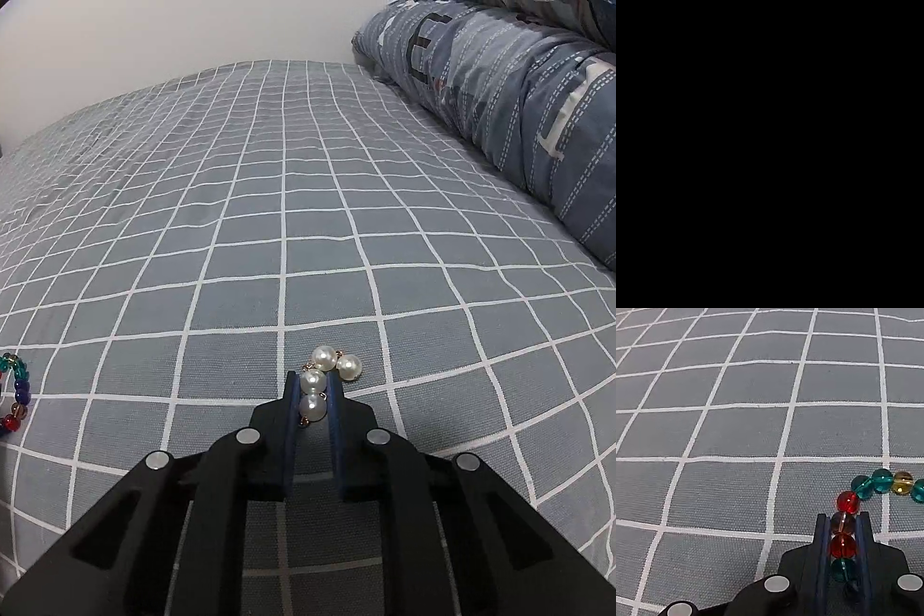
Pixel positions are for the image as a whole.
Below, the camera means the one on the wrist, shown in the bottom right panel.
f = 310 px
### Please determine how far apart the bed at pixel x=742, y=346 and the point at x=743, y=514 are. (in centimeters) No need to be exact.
13 centimeters

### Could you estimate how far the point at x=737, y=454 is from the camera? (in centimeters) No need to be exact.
15 centimeters

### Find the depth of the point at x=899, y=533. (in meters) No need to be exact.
0.12 meters

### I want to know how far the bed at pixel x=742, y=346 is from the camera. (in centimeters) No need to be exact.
21 centimeters

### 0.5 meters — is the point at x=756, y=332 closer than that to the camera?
Yes

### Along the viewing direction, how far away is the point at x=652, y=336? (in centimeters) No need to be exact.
24 centimeters

